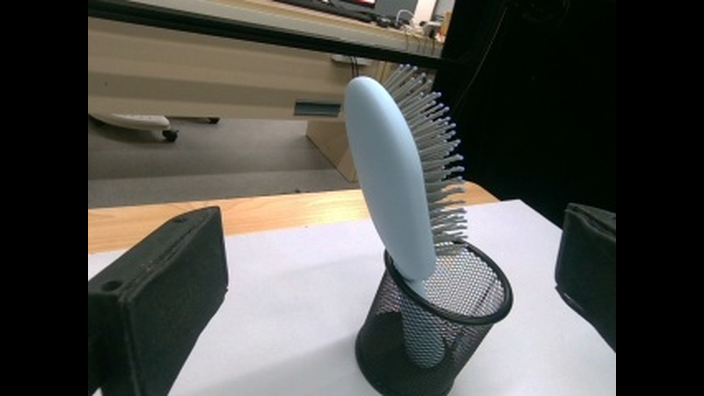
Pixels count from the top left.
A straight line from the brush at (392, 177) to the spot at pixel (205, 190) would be 1.45 metres long.
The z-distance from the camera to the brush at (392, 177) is 0.16 metres.
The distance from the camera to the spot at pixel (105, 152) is 1.53 metres.
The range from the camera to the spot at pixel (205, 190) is 1.47 metres.
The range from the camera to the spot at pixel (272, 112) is 1.45 metres.
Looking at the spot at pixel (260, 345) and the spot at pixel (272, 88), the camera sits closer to the spot at pixel (260, 345).
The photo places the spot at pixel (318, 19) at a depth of 1.29 metres.
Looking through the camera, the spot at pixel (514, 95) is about 1.39 metres away.
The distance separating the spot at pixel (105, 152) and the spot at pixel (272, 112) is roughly 0.76 metres.
